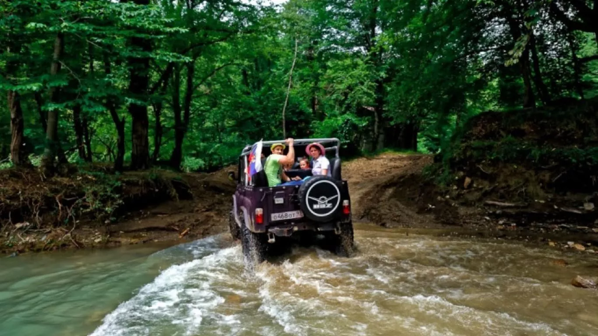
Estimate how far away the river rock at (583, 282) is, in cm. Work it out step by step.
Edges: (571, 280), (597, 283)
Real size ~ 31.4 cm
Apparent size = sqrt((597 - 571)**2 + (283 - 280)**2) = 26 px
Focal length ~ 360 px
Depth = focal length * real size / apparent size = 360 * 31.4 / 26 = 434.8 cm
